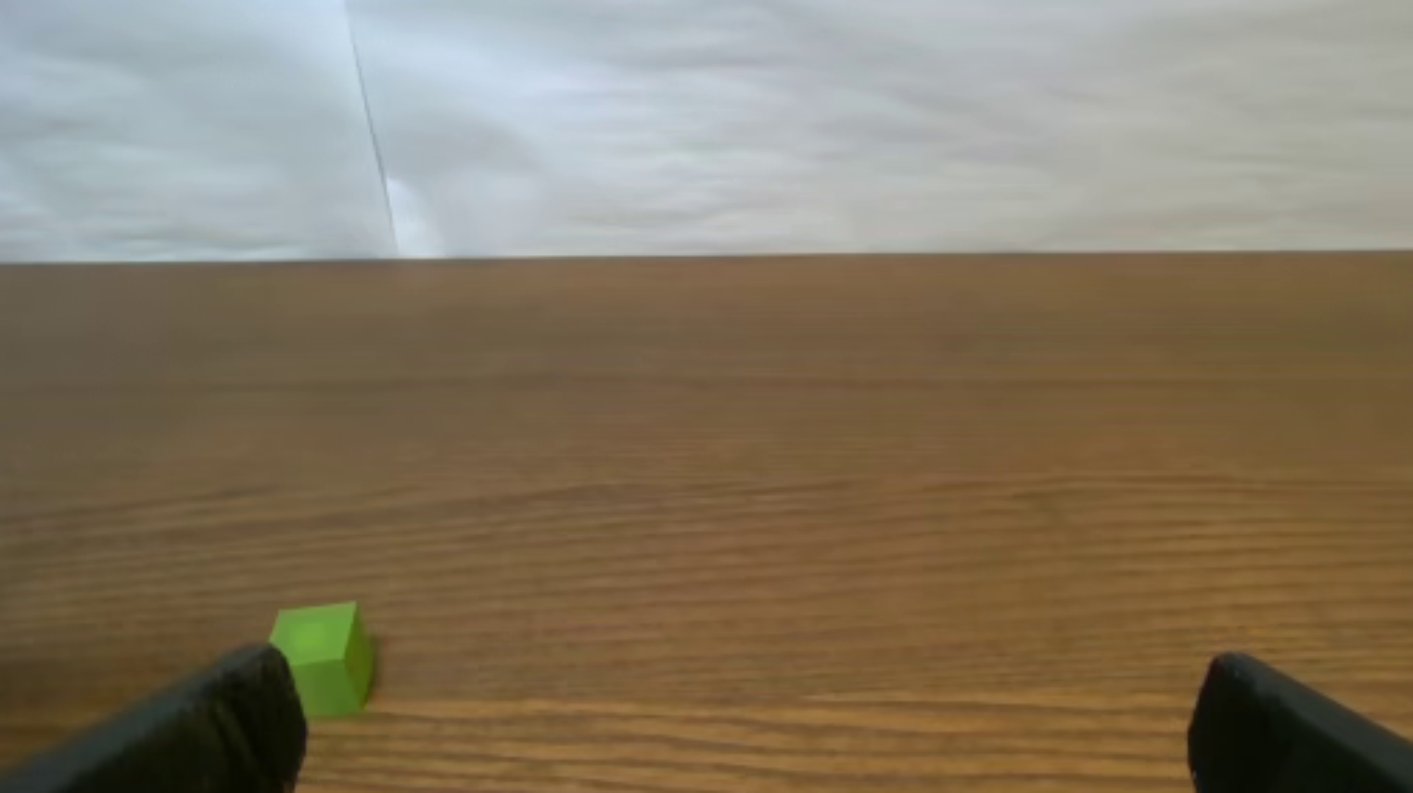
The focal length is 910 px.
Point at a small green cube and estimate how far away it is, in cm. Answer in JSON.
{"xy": [321, 638], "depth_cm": 29.9}
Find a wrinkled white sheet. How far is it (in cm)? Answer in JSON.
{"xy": [112, 115], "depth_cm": 57.5}
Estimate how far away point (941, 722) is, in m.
0.302
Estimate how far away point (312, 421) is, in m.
0.457
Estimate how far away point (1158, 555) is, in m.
0.371
